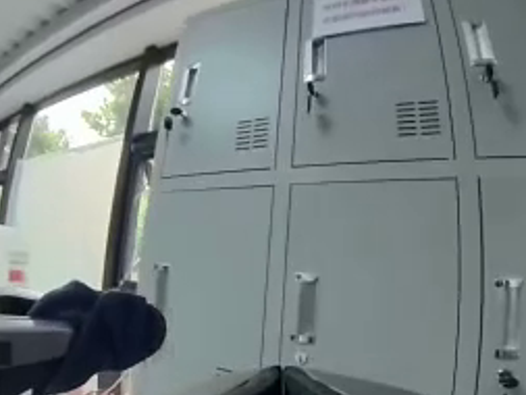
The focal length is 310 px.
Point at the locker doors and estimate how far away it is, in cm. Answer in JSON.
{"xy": [391, 215], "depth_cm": 46.3}
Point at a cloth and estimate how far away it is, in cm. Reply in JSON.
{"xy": [96, 327], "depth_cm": 21.3}
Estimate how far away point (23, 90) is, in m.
2.352
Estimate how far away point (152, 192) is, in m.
0.647
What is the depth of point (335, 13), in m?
0.567
